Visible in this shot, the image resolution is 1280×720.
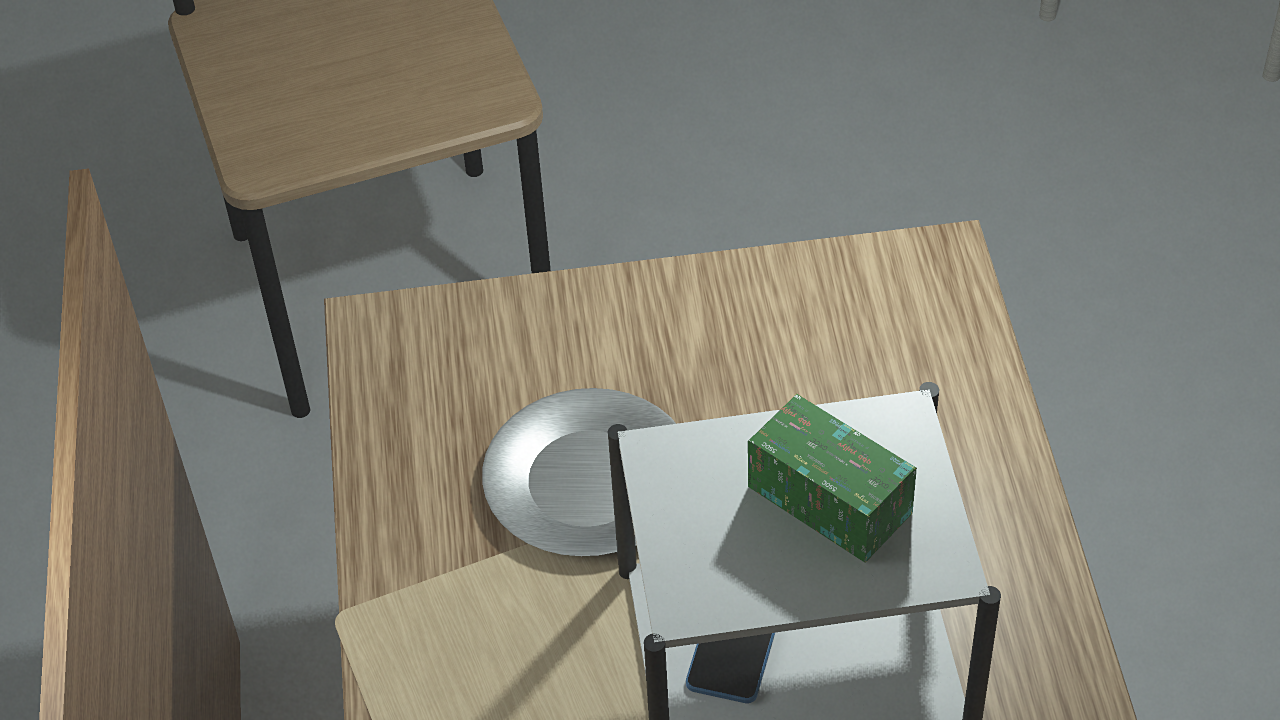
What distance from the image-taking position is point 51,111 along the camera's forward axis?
3.679m

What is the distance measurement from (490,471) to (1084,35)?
5.879ft

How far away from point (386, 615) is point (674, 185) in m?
1.444

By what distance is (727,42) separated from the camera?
372.5cm

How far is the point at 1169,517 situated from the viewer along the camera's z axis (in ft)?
10.037

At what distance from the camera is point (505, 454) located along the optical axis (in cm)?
231.2

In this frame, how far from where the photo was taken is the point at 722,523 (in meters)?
1.983

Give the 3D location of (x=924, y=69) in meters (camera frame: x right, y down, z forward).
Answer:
(0.469, -0.478, 3.664)

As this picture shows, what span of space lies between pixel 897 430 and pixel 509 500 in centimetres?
44.3

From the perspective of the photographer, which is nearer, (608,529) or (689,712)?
(689,712)

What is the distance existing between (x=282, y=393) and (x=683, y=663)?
1.283 meters

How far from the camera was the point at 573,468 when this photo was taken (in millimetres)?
2308

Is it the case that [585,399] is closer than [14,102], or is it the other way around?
[585,399]

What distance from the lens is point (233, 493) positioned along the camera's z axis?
314.9cm

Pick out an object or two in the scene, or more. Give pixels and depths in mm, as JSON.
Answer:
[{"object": "plate", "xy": [562, 468], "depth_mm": 2309}]

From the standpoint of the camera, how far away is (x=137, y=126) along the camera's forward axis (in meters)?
3.648

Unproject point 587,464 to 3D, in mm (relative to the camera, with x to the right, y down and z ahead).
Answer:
(-55, 109, 2311)

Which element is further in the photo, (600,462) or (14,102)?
(14,102)
